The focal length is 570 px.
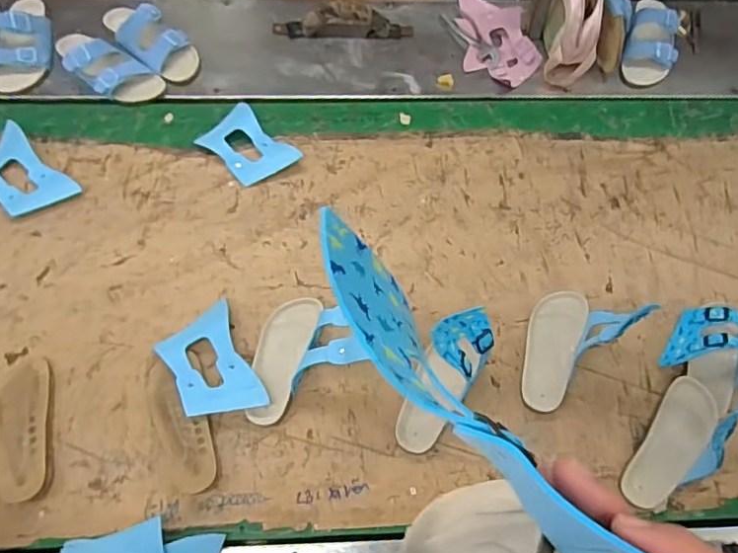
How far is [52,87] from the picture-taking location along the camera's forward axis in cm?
113.7

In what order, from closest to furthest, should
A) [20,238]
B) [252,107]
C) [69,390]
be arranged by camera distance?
[69,390]
[20,238]
[252,107]

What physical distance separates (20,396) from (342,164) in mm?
635

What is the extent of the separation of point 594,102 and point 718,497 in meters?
0.760

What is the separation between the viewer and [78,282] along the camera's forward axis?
3.085 feet

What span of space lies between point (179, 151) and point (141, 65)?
0.216 m

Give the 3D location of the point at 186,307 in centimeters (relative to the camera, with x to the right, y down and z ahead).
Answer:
(-29.5, 5.3, 93.6)

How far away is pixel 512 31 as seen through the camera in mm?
1233

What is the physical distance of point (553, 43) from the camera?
3.878ft

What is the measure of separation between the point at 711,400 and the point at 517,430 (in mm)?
295

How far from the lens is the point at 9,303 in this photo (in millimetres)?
922

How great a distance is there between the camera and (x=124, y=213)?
1.006 metres

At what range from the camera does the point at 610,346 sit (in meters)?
0.876

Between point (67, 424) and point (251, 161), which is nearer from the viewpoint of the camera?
point (67, 424)

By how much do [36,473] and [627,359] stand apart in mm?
883

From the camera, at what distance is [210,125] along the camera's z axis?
1.103 m

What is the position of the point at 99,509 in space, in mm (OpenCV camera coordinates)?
(-371, 321, 776)

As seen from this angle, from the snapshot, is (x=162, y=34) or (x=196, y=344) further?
(x=162, y=34)

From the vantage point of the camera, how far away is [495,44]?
1.224 metres

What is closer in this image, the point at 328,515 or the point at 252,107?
the point at 328,515

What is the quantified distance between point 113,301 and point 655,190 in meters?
0.961

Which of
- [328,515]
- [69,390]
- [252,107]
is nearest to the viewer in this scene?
[328,515]

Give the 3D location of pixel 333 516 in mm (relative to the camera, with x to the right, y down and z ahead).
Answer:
(-48, 332, 760)
